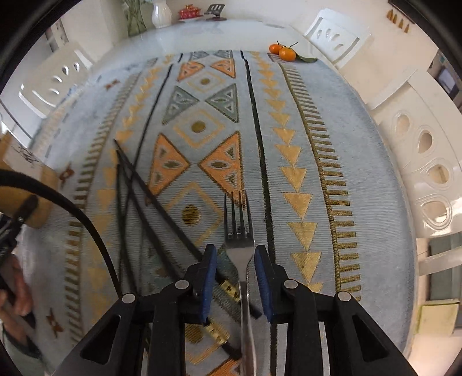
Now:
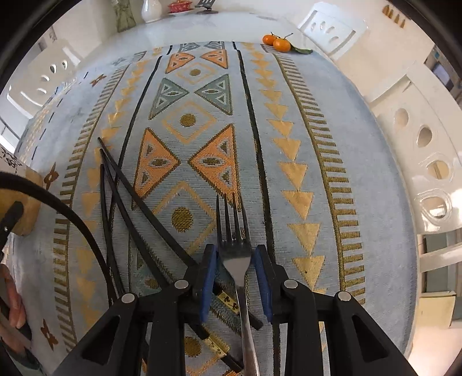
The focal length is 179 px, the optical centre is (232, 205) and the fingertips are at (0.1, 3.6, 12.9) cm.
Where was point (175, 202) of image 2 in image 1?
[185, 200]
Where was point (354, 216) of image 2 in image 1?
[350, 217]
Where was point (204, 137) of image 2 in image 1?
[212, 143]
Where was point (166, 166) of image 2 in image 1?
[177, 168]
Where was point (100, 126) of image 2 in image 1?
[115, 129]
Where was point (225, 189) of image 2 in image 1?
[231, 190]
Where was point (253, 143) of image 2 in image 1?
[257, 149]
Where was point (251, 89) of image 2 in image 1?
[257, 99]
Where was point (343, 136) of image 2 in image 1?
[342, 142]
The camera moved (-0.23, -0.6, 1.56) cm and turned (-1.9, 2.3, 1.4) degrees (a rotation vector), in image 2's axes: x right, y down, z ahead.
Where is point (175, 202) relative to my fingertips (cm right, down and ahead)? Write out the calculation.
Same point in image 1: (185, 200)
Lens distortion: small
With the camera's turn undone = (185, 200) rotated by (1.9, -2.3, -1.4) degrees = (177, 195)
Parallax in y = 195 - 202 = -7 px, too small to triangulate
Depth by eye ≈ 13.6 cm
Right of the camera ≈ -4.5 cm
Down from the camera ≈ -0.2 cm
From the fingertips = (right, down, depth) - fingertips = (-4.5, -0.2, 13.6) - (0.1, 3.6, 12.9) = (-4.6, -3.8, 0.7) cm
Between the fingers? no
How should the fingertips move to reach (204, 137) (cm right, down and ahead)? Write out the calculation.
Same point in image 1: (212, 143)
Lens distortion: small
With the camera's turn undone = (212, 143) rotated by (1.9, -2.3, -1.4) degrees = (203, 137)
Parallax in x = 203 - 204 = -1 px, too small to triangulate
Depth by eye ≈ 15.6 cm
Right of the camera ≈ -2.6 cm
Down from the camera ≈ -6.3 cm
From the fingertips = (right, down, depth) - fingertips = (-2.6, -6.3, 15.6) - (0.1, 3.6, 12.9) = (-2.7, -9.9, 2.7) cm
Between the fingers? no
